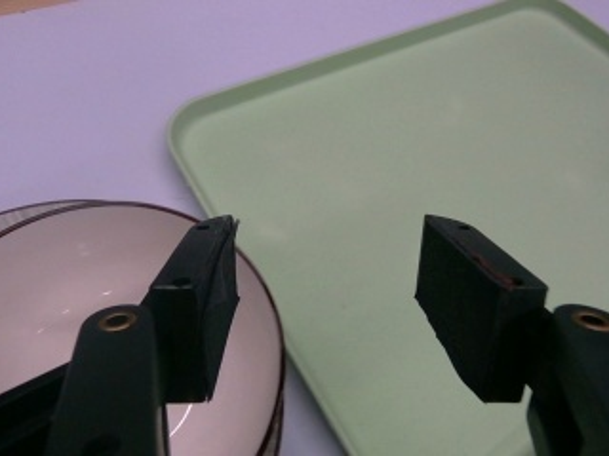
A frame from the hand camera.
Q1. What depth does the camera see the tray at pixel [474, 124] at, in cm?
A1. ~30.0 cm

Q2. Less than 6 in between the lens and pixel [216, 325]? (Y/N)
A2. Y

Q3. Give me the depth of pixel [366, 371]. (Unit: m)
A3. ~0.202 m

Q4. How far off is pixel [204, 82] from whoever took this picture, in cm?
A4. ~28.7 cm

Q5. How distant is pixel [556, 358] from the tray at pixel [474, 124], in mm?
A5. ~265 mm

